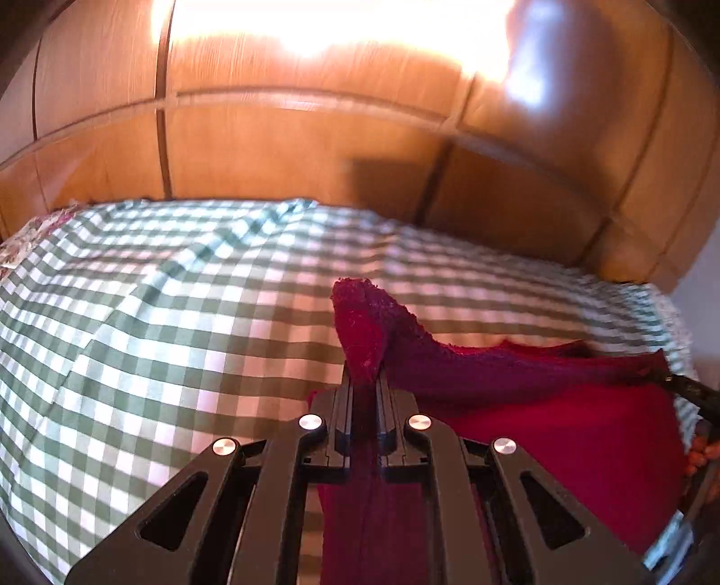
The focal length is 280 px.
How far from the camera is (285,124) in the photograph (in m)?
0.283

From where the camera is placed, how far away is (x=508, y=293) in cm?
27.5

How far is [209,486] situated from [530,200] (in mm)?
479

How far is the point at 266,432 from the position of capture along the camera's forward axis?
0.482 feet

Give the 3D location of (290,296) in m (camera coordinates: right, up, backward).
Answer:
(-0.052, 0.006, -0.215)

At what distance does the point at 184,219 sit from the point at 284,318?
0.656ft

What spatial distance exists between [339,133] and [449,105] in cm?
14.3

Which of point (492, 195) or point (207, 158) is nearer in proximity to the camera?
point (207, 158)

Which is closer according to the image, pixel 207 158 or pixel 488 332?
pixel 488 332

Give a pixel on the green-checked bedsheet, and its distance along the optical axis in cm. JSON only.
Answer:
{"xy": [157, 324], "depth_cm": 17.1}

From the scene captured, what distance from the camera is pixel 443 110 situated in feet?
0.889

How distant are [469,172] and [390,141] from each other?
0.118m

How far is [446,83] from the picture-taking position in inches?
9.54

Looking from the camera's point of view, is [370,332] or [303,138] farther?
[303,138]

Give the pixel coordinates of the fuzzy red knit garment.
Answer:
(562, 432)

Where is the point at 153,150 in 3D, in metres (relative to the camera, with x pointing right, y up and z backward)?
(-0.296, 0.221, -0.276)

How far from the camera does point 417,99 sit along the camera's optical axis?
0.861 ft

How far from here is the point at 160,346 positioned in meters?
0.163

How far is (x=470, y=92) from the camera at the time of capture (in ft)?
0.811
